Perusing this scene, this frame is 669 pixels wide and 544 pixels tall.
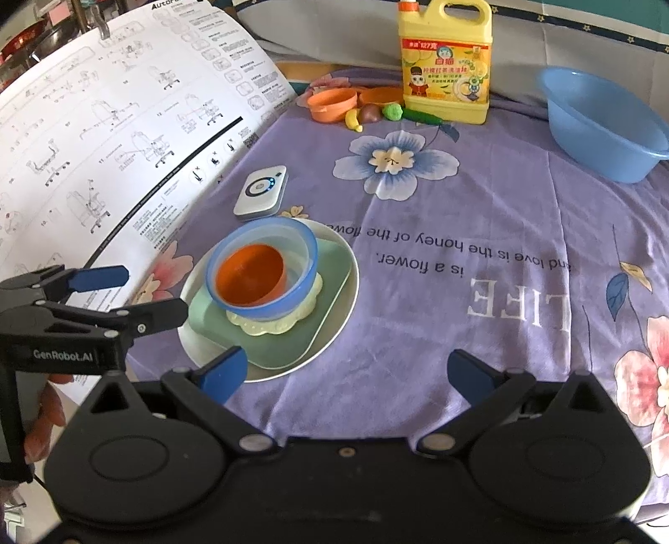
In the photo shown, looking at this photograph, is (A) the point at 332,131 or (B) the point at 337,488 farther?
(A) the point at 332,131

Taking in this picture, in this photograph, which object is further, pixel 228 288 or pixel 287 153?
pixel 287 153

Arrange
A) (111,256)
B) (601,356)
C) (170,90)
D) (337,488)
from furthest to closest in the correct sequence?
(170,90), (111,256), (601,356), (337,488)

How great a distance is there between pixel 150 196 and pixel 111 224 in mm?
79

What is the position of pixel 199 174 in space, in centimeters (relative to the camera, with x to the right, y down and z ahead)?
(-25.0, -17.3, 46.7)

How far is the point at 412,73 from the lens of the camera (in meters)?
0.421

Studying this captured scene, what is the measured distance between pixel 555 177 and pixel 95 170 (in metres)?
0.685

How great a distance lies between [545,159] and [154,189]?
60.6 cm

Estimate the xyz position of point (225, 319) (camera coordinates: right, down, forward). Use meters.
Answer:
(-0.116, 0.042, 0.282)

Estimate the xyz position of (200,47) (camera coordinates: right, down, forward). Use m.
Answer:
(-0.315, -0.494, 0.481)

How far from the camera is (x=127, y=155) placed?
38.1 centimetres

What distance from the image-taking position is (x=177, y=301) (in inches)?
6.80

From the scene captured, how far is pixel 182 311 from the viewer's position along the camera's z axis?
175 mm

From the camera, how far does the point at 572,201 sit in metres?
0.318

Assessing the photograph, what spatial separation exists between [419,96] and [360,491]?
1.767ft

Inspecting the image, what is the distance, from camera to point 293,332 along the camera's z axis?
26.1 centimetres

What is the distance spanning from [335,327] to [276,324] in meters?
0.055

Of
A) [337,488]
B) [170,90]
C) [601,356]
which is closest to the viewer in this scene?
[337,488]

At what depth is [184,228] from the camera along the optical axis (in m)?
0.406

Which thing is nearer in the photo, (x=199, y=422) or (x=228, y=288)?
(x=199, y=422)

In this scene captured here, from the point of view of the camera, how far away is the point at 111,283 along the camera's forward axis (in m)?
0.215

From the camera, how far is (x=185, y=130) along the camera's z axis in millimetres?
454

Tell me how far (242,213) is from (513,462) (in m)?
0.379
